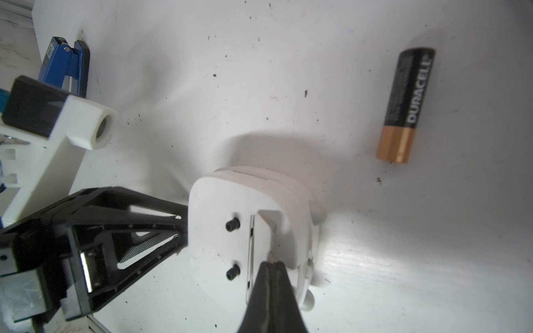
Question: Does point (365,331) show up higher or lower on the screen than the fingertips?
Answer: Lower.

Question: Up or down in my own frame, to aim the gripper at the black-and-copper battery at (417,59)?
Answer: Up.

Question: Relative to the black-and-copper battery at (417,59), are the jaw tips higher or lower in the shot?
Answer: Lower.

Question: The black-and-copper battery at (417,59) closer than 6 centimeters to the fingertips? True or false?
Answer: False.

